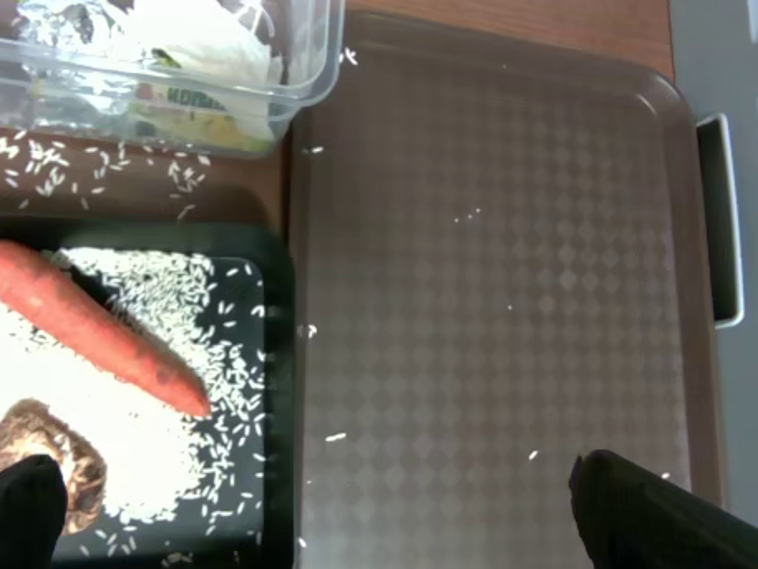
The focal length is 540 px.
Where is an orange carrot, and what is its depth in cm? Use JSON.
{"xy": [27, 282], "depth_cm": 25.3}
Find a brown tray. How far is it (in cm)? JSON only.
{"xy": [500, 216], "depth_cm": 35.5}
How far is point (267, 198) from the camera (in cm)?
31.9
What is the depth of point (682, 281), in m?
0.38
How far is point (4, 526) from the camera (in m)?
0.08
